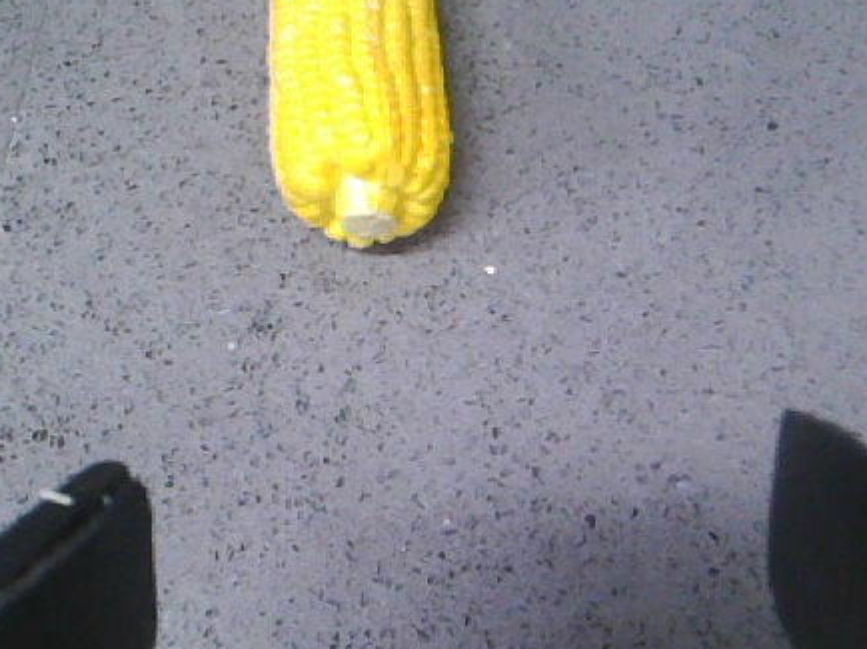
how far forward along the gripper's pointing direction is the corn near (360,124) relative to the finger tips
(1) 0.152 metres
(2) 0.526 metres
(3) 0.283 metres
1

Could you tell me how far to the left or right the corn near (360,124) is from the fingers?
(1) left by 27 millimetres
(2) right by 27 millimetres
1

